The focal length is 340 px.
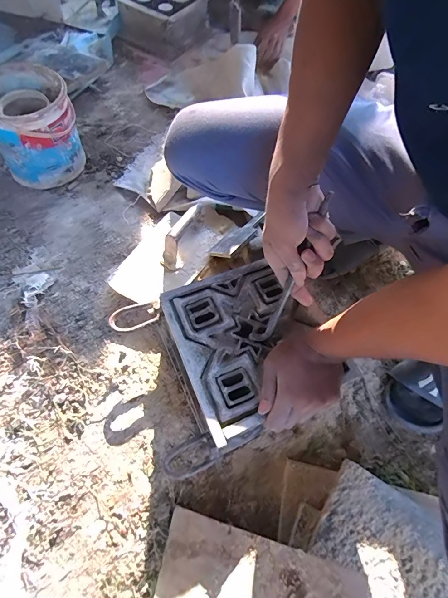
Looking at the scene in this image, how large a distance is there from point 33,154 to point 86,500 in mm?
643

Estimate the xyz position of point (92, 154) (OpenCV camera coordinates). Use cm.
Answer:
(-33.7, -37.0, 82.3)

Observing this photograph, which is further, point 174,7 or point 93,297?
point 174,7

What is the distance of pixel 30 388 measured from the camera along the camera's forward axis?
1.835 ft

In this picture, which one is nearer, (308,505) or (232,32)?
(308,505)

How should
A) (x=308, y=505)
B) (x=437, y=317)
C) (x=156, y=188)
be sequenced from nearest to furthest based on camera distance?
(x=437, y=317)
(x=308, y=505)
(x=156, y=188)

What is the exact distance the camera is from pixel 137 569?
1.589ft

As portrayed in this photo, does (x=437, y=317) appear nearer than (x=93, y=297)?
Yes

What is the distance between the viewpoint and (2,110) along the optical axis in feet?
2.131

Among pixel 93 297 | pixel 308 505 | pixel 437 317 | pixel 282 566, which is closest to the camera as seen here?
pixel 437 317

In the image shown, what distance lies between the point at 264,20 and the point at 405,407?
121.3cm

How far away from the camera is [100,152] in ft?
2.721

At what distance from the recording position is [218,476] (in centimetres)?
54.8

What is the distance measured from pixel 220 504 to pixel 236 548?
0.076 m

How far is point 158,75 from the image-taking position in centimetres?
98.4

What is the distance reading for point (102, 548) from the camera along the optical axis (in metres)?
0.492

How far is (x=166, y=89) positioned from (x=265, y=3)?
0.501 m

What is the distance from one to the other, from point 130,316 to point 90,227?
0.244 metres

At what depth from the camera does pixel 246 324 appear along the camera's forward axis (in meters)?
0.518

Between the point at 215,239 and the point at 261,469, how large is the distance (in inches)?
16.84

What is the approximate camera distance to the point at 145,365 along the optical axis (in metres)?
0.602

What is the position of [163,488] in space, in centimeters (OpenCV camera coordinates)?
(-9.3, 28.5, 52.9)

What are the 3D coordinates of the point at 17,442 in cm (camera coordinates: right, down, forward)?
(-32.6, 22.3, 53.0)
